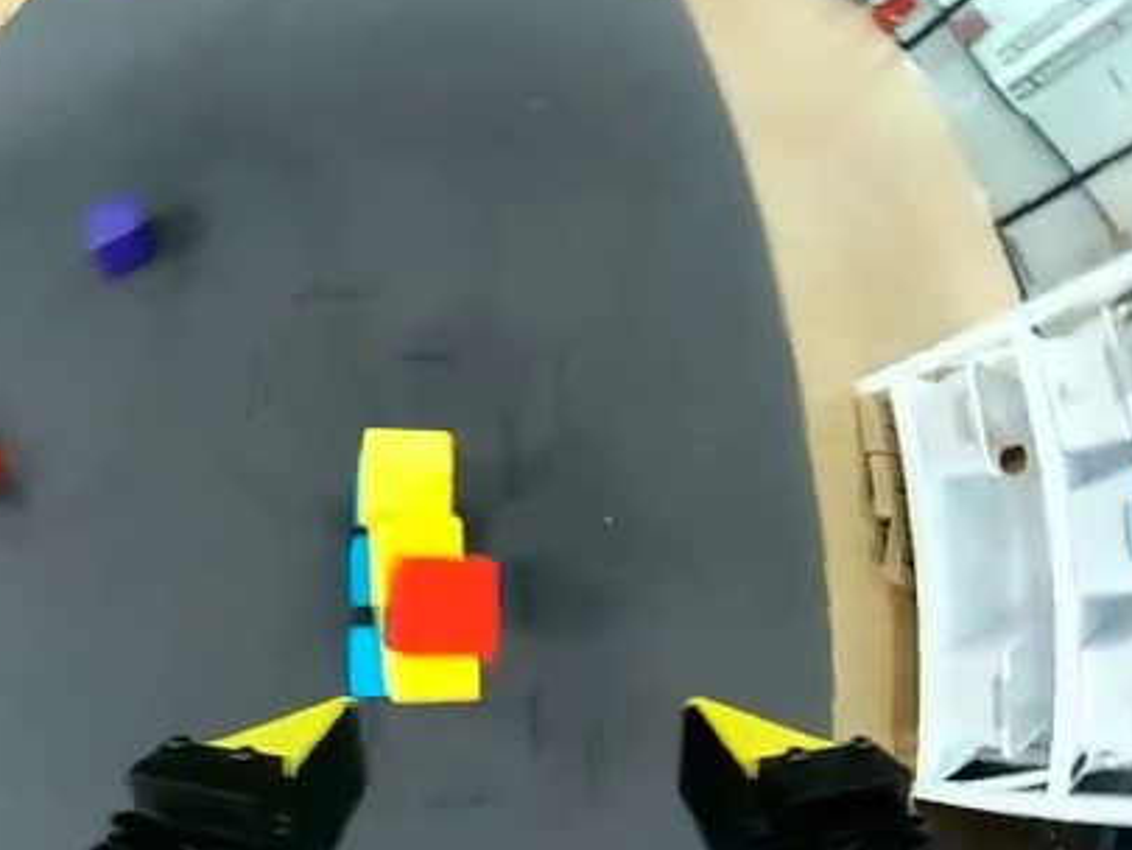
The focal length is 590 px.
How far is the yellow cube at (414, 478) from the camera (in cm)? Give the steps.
True size: about 3.3 cm
Endpoints: (359, 478), (454, 478)
Apparent size = 454 - 359 = 95 px
Depth = focal length * true size / apparent size = 590 * 3.3 / 95 = 20.5 cm
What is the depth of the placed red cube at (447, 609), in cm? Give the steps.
True size: about 3.2 cm
Endpoints: (387, 609), (498, 609)
Apparent size = 498 - 387 = 111 px
Depth = focal length * true size / apparent size = 590 * 3.2 / 111 = 17.0 cm
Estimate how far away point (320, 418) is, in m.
0.277
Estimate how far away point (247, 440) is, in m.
0.262
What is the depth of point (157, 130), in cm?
26.4
